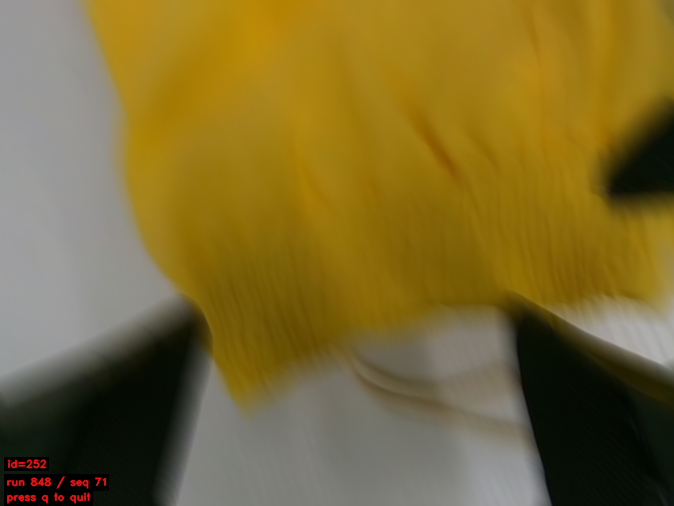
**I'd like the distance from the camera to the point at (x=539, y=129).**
About 0.163 m.

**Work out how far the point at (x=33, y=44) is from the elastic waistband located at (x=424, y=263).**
About 0.255 m.

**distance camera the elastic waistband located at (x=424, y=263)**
About 0.171 m.

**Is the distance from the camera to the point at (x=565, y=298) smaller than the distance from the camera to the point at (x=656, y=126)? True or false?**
False.

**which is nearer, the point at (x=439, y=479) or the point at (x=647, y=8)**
The point at (x=647, y=8).

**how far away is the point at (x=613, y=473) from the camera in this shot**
About 0.087 m.

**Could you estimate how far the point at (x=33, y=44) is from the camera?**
About 0.291 m.

